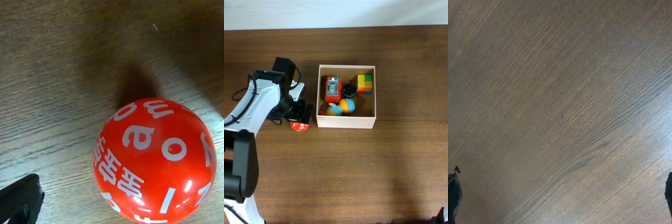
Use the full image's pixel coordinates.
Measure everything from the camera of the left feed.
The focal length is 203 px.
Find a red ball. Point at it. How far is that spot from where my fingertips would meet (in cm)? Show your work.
Where the fingertips would meet: pixel (138, 184), depth: about 9.5 cm
Red ball: pixel (155, 158), depth: about 7.9 cm
Forward = object depth - fingertip depth = 7.9 - 9.5 = -1.6 cm
Right of the fingertips: about 0.7 cm
Down from the fingertips: about -1.6 cm
Distance = sqrt(forward^2 + right^2 + down^2) = sqrt((-1.6)^2 + 0.7^2 + (-1.6)^2) = 2.4 cm
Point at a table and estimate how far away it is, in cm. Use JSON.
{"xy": [15, 75], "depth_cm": 11.7}
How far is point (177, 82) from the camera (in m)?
0.131
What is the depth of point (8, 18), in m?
0.106
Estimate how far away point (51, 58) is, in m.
0.116
